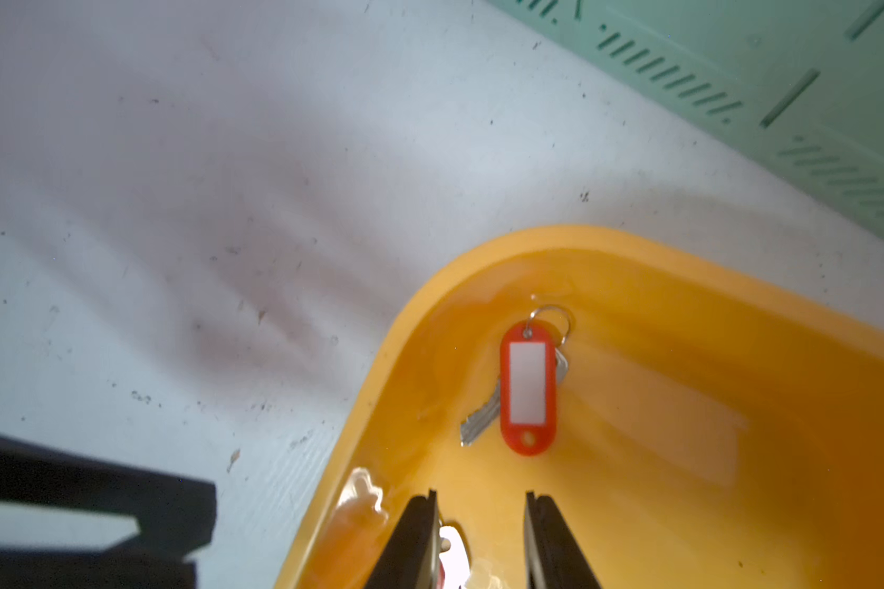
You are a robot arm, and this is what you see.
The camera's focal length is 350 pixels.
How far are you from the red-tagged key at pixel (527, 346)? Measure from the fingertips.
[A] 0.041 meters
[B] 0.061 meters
B
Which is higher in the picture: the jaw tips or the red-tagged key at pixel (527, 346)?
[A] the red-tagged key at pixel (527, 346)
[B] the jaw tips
A
